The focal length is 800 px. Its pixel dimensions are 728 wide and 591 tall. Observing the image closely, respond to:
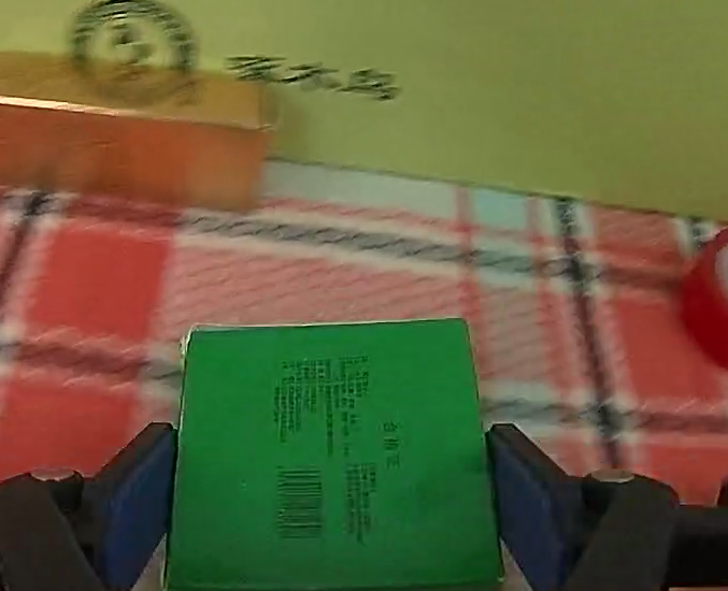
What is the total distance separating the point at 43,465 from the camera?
15.9 centimetres

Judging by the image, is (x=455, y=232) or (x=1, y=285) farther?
(x=455, y=232)

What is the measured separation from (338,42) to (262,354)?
0.311 feet

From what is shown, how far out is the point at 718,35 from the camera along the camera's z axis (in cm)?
19.7

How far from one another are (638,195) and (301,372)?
146mm

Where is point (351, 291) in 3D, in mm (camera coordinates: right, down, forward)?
(-3, -1, 206)

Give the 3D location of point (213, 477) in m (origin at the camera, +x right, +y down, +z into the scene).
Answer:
(-0.026, 0.032, 0.134)

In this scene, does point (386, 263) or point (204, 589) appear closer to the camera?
point (204, 589)

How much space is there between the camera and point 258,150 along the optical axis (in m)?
0.202

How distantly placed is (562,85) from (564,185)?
38 millimetres

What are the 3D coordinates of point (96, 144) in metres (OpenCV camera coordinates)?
(-0.070, -0.039, 0.198)

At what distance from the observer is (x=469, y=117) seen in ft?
0.727

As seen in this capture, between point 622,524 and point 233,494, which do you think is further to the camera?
point 233,494

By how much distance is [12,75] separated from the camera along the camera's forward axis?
0.193 m

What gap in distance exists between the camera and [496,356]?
201 mm

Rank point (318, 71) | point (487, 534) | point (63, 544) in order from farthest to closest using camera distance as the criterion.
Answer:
point (318, 71) → point (487, 534) → point (63, 544)

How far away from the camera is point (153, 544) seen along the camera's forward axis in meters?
0.125

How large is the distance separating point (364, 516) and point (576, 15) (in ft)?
0.455

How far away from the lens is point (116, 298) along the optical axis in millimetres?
191

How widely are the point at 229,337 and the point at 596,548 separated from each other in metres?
0.089

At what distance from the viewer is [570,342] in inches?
8.21

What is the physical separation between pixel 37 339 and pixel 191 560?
3.16 inches

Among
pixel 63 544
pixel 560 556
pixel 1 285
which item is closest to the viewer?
pixel 63 544
